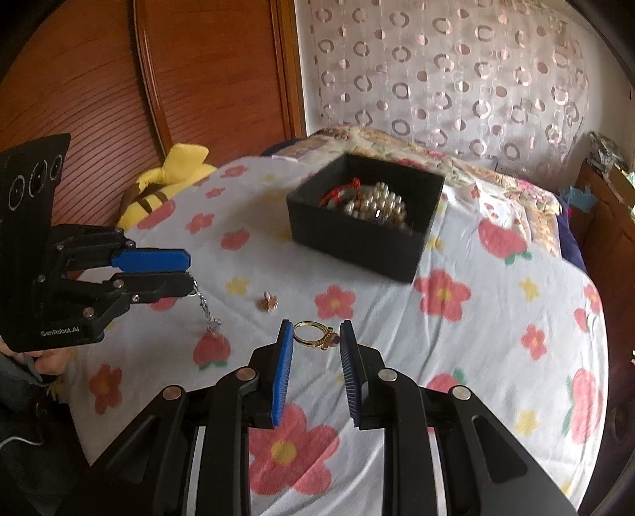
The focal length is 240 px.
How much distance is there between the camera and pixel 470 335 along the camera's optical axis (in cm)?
16.7

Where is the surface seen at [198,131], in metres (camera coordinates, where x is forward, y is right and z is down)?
(0.764, -0.461, -0.532)

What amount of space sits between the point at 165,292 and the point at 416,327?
18.1 centimetres

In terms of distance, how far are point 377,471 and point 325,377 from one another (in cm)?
7.8

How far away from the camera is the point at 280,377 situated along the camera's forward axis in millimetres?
79

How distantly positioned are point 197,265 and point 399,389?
240 mm

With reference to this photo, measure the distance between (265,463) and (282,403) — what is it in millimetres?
90

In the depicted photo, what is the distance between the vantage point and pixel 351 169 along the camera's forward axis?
288 mm

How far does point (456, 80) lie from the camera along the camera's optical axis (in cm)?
115.5

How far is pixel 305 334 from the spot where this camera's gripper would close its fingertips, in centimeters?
5.7

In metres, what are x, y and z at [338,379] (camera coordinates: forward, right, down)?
(0.158, 0.015, 0.078)

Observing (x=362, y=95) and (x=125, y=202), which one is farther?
(x=362, y=95)

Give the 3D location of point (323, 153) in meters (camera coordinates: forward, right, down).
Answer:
(1.005, 0.030, -0.507)

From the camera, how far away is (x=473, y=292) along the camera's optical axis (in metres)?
0.194

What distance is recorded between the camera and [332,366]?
165 millimetres

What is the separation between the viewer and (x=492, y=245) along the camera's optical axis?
0.766ft

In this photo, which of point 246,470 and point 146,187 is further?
point 146,187

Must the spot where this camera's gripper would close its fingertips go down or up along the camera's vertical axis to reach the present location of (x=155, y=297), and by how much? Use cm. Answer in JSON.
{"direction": "up", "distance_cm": 1.9}

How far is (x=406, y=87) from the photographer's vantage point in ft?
4.621

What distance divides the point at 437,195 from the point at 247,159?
14.80 inches

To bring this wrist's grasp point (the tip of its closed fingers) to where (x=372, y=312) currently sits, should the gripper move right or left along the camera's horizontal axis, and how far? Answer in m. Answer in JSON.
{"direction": "right", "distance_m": 0.044}

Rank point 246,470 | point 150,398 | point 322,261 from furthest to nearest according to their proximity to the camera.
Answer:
1. point 322,261
2. point 150,398
3. point 246,470

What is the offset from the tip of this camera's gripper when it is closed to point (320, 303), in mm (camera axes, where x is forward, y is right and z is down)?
(74, 2, -7)

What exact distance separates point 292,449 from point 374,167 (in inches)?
11.51

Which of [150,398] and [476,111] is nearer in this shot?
[150,398]

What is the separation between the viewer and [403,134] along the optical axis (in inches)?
67.19

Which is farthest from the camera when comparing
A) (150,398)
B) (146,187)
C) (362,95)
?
(362,95)
